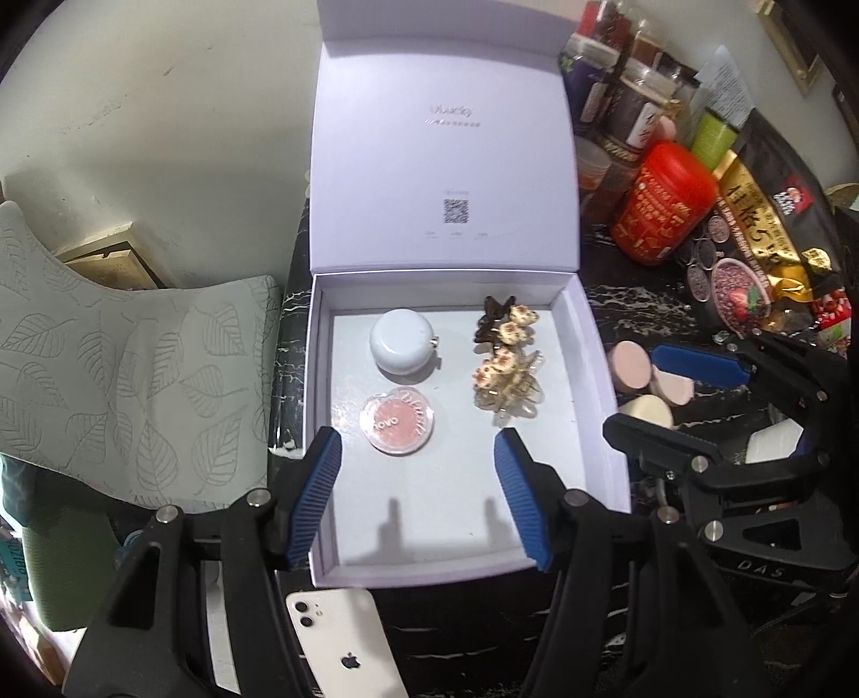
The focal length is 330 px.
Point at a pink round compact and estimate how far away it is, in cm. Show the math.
Location: (398, 420)
Edges: (364, 434), (432, 410)
Size in the image = sqrt((432 - 364)^2 + (434 - 410)^2) = 72 px
Real size ≈ 5.6 cm
Distance = focal length * real size / size in the image = 330 * 5.6 / 72 = 25.7 cm
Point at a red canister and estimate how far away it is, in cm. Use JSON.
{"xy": [672, 192], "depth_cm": 25.3}
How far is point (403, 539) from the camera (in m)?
0.219
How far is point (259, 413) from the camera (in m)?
0.523
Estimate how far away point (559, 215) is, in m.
0.249
